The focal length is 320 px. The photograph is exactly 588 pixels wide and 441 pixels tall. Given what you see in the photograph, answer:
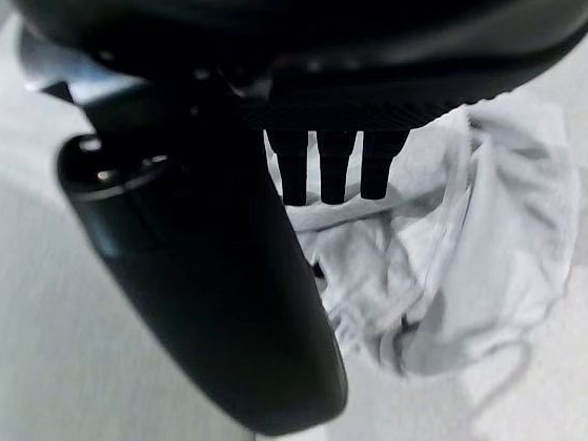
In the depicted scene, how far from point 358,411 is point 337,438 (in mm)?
29

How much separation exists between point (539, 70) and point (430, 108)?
0.021 metres

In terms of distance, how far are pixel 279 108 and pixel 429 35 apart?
1.11 inches

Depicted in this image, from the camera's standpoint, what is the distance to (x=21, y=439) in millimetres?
156

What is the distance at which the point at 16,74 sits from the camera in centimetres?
20.2

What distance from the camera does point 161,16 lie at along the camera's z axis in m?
0.047

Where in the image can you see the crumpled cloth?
(474, 256)

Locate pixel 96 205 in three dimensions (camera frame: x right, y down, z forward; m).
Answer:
(-0.033, -0.002, 0.054)

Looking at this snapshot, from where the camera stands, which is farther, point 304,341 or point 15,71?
point 15,71

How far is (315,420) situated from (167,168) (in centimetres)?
8.6

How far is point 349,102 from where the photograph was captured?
62 millimetres

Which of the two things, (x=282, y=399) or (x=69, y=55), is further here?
(x=282, y=399)

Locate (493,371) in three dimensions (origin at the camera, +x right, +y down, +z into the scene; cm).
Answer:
(14.8, 11.2, 22.8)

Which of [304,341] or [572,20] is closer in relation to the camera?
[572,20]

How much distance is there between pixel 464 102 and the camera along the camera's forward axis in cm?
6.7

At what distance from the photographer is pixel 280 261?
7.1cm

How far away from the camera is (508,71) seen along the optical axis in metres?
0.058

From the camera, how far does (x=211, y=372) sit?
8.0 cm
